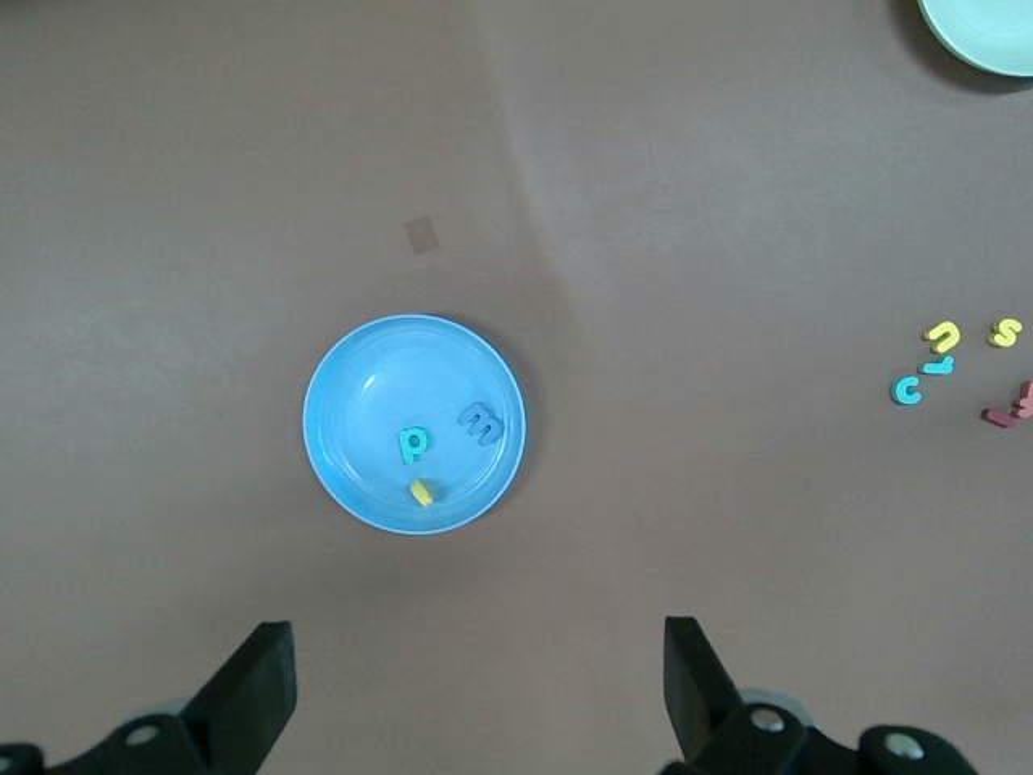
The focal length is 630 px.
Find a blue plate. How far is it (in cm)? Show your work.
Pixel: (414, 399)
Edge pixels: (304, 424), (525, 424)
Apparent size = 525 - 304 = 221 px
Physical size ~ 19.7 cm
Depth = focal length * physical size / apparent size = 630 * 19.7 / 221 = 56.2 cm
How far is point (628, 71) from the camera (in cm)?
53.4
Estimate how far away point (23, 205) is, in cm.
56.0
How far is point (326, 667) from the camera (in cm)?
61.2
